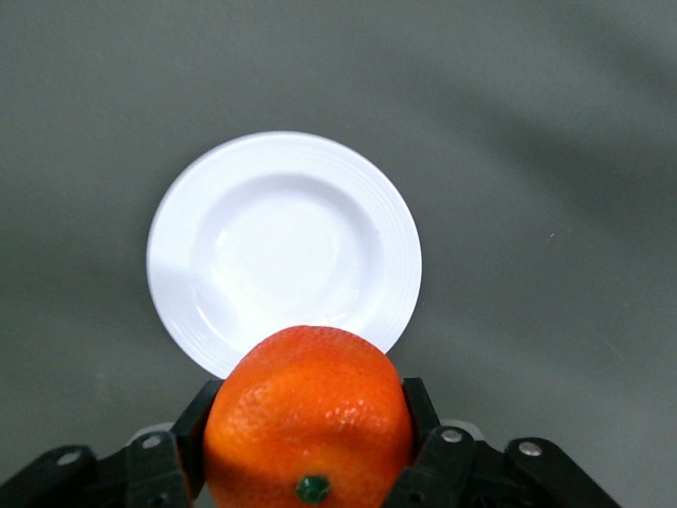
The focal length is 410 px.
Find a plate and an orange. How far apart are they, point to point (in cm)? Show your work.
Plate: pixel (280, 232), depth: about 34.9 cm
Orange: pixel (309, 422), depth: about 11.2 cm
Difference across the image: about 8.0 cm
Depth difference = 34.9 - 11.2 = 23.7 cm
Straight-line distance = sqrt(difference across the image^2 + depth difference^2) = sqrt(8.0^2 + 23.7^2) = 25.0 cm
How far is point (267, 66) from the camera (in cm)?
32.6
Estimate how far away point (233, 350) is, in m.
0.358
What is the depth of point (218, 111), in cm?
33.2
